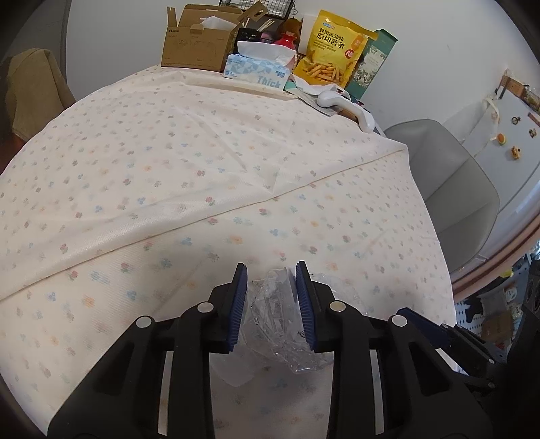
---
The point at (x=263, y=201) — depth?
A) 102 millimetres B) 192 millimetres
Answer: B) 192 millimetres
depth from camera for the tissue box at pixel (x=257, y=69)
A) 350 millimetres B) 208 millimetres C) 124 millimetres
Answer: A) 350 millimetres
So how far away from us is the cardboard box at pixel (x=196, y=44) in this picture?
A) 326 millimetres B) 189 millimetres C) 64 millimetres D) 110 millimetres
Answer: A) 326 millimetres
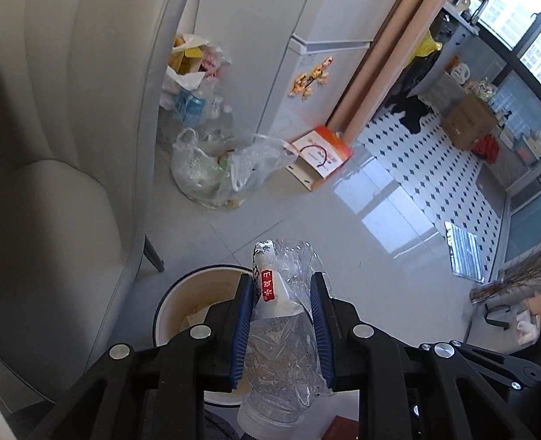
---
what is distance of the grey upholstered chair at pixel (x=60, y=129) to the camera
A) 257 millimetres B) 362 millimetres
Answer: B) 362 millimetres
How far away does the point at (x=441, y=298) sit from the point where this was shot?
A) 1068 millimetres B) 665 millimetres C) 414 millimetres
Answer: A) 1068 millimetres
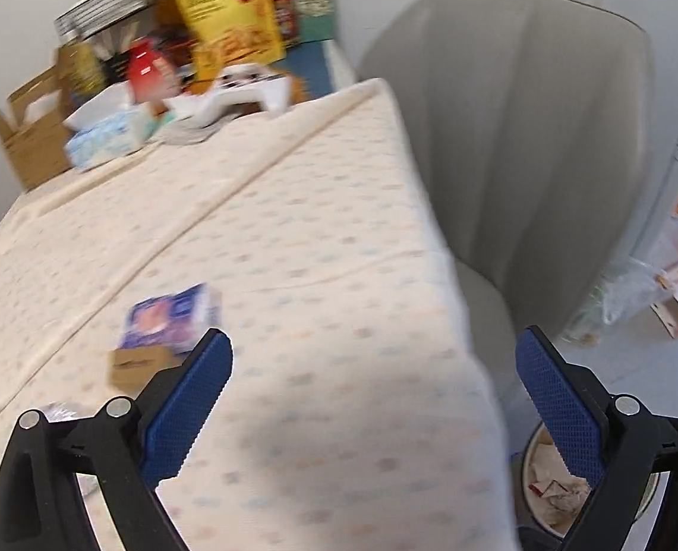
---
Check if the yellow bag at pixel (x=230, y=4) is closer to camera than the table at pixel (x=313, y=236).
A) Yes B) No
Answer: B) No
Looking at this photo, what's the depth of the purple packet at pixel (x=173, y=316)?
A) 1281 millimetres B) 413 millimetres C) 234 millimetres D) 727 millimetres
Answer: C) 234 millimetres
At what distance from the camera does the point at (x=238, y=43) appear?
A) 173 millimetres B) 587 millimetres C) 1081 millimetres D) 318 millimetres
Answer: B) 587 millimetres
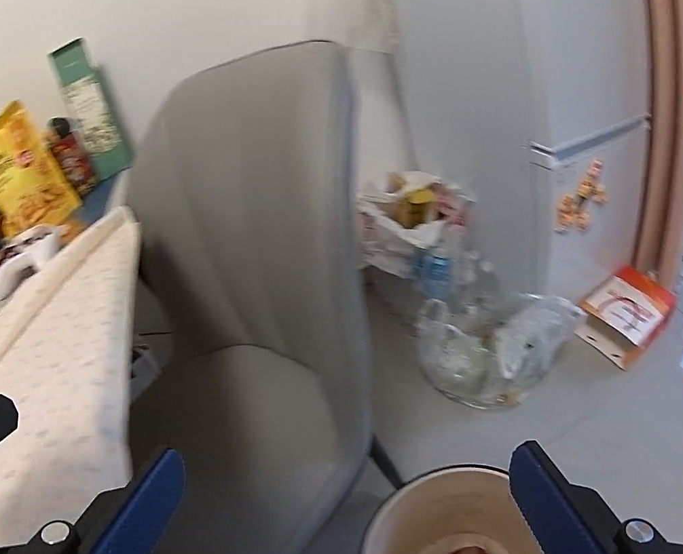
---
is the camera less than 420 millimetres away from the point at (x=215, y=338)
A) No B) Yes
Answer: A) No
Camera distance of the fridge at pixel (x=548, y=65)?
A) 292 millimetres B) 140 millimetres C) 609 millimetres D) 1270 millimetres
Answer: C) 609 millimetres
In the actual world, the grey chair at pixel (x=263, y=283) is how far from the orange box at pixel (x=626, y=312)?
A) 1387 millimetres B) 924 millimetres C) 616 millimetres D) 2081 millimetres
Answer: B) 924 millimetres
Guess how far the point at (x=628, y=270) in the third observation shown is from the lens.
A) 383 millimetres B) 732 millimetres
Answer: B) 732 millimetres
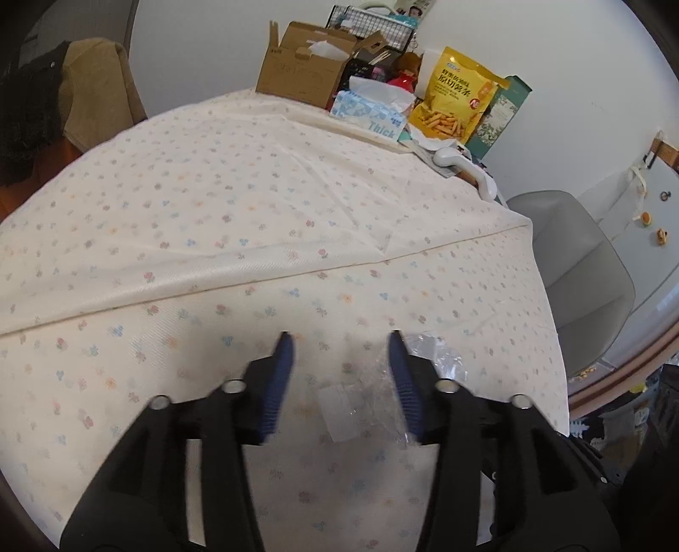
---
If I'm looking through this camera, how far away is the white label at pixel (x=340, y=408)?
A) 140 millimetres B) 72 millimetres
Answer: A) 140 millimetres
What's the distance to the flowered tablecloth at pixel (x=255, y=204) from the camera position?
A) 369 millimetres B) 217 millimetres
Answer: B) 217 millimetres
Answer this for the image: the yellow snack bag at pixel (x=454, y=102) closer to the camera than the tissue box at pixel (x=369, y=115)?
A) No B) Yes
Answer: A) No
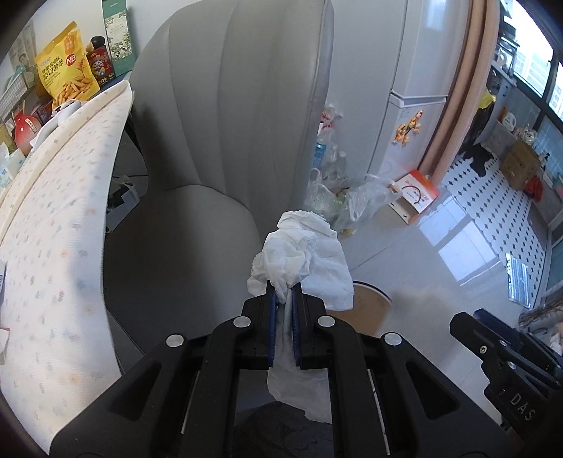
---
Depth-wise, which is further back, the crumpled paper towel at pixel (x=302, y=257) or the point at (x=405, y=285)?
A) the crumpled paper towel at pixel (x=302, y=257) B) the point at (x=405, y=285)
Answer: B) the point at (x=405, y=285)
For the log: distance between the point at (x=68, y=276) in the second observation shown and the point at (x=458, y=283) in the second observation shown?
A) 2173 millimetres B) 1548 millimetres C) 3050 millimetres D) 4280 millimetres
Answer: B) 1548 millimetres
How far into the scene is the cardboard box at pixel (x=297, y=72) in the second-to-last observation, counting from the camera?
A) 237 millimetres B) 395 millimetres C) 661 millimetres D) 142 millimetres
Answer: B) 395 millimetres
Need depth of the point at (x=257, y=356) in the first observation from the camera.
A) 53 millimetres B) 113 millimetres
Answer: B) 113 millimetres
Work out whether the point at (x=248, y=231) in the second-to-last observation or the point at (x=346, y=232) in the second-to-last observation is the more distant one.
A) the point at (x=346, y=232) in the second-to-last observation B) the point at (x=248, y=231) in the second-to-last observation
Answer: A) the point at (x=346, y=232) in the second-to-last observation
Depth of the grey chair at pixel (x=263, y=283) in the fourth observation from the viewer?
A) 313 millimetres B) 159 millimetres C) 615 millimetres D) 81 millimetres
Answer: C) 615 millimetres
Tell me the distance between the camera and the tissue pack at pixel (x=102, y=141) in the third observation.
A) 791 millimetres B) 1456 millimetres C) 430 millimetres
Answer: C) 430 millimetres
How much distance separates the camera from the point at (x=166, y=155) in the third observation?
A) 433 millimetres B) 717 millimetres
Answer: A) 433 millimetres
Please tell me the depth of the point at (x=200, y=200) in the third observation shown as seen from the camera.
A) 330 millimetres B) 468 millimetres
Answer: A) 330 millimetres
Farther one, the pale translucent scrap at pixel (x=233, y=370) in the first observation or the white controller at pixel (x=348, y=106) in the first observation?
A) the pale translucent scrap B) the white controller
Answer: B) the white controller
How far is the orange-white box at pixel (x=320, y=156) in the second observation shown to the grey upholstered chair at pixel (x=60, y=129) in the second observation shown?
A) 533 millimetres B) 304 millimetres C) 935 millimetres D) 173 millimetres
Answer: C) 935 millimetres
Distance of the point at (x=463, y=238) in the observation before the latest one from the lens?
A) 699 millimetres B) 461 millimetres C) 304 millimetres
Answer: C) 304 millimetres
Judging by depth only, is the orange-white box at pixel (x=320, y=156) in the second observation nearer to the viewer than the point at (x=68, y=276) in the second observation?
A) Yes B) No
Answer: B) No
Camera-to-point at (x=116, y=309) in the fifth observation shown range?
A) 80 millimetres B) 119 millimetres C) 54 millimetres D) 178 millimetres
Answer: B) 119 millimetres
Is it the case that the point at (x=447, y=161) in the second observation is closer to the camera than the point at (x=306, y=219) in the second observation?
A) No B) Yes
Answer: A) No
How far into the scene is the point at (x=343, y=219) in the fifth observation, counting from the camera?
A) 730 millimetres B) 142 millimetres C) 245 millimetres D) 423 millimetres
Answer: C) 245 millimetres
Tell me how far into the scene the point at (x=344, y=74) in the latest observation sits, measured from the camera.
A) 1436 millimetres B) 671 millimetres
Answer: B) 671 millimetres
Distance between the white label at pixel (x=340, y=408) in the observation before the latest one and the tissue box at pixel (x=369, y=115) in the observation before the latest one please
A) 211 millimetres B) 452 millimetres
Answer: B) 452 millimetres
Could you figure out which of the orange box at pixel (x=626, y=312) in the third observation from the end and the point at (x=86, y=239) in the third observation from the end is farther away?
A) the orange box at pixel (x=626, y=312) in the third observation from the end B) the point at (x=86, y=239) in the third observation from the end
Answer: A) the orange box at pixel (x=626, y=312) in the third observation from the end
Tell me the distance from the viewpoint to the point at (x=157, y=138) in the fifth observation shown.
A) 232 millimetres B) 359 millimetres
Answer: A) 232 millimetres
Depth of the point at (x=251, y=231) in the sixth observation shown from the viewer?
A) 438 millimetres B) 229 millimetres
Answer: A) 438 millimetres
